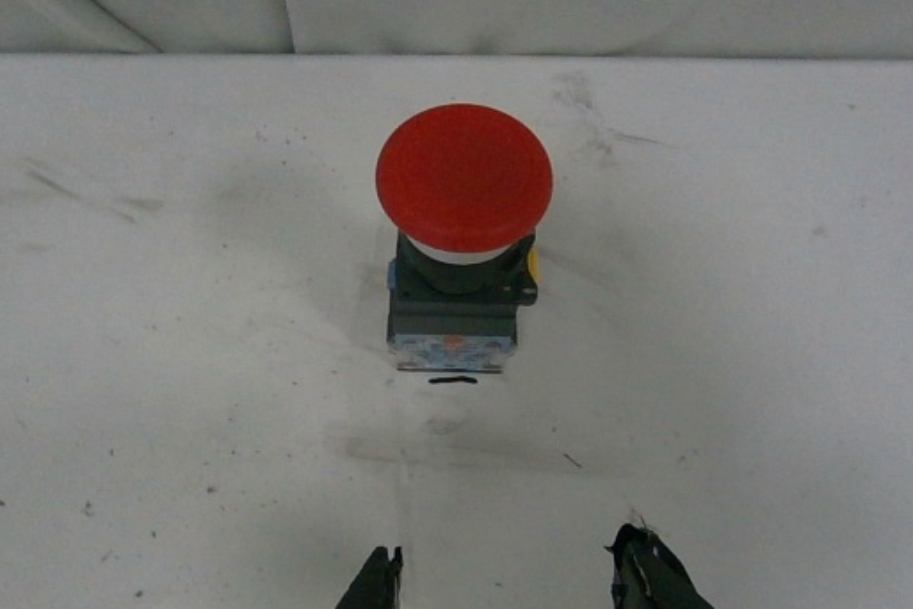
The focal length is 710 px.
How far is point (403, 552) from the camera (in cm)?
19.7
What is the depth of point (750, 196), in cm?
24.3
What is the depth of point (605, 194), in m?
0.24
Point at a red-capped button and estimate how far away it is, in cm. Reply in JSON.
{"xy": [461, 168], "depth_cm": 15.5}
